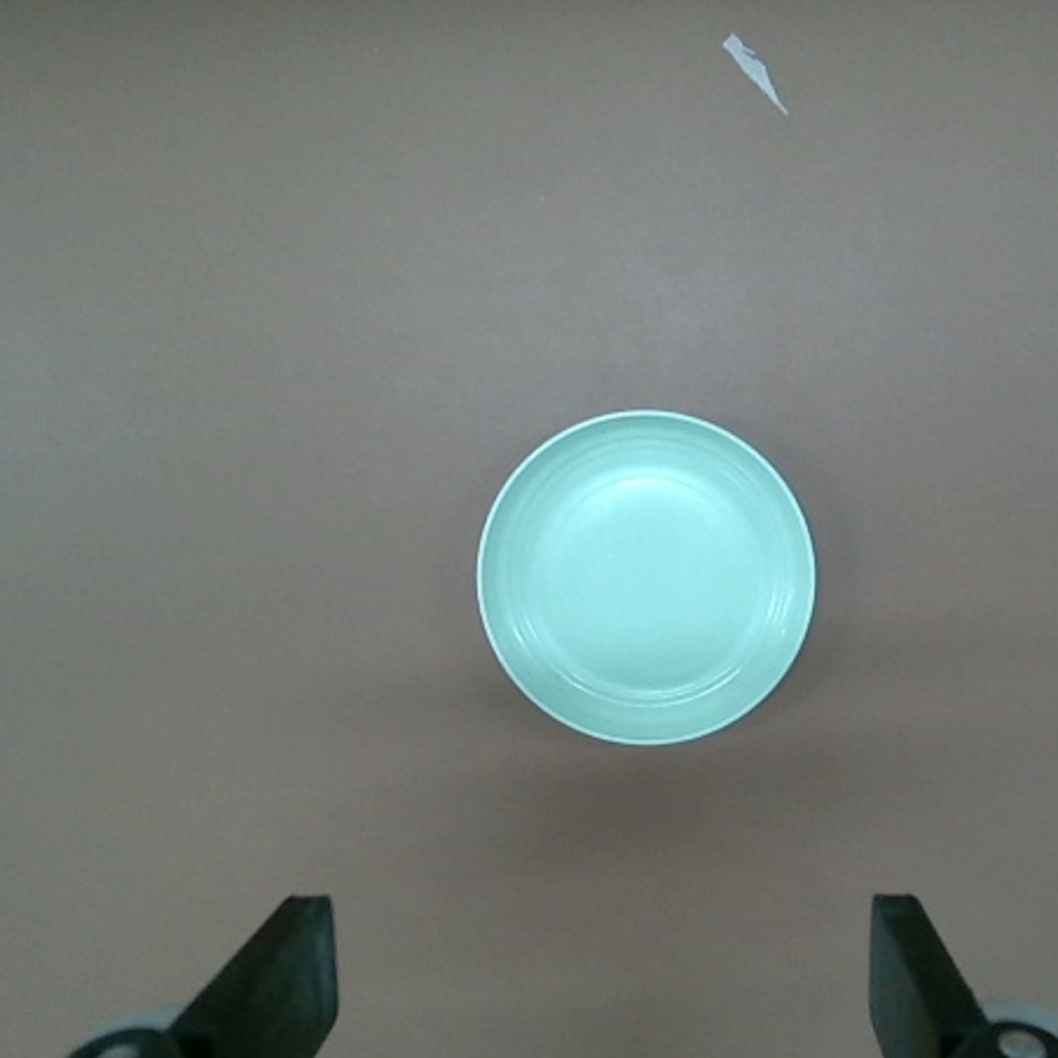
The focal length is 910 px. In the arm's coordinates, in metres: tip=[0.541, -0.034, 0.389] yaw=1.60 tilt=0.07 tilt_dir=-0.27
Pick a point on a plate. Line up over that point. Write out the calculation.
Plate: at (647, 567)
Spot straight below the gripper: (658, 577)
Gap right in the picture ≈ -0.007 m
Gap up in the picture ≈ 0.006 m
Picture right, in the arm's axes = (cos(yaw), sin(yaw)) = (cos(1.60), sin(1.60)) = (-0.029, 1.000)
Picture up, in the arm's axes = (-sin(yaw), cos(yaw)) = (-1.000, -0.029)
Move = gap right · picture right + gap up · picture up = -0.007 · (-0.029, 1.000) + 0.006 · (-1.000, -0.029) = (-0.006, -0.007) m
New position = tip + move = (0.541, -0.034) + (-0.006, -0.007) = (0.535, -0.041) m
Length of the move = √((-0.006)² + (-0.007)²) = 0.009 m
Lined up already (within 0.02 m)? 0.009 < 0.02, so yes
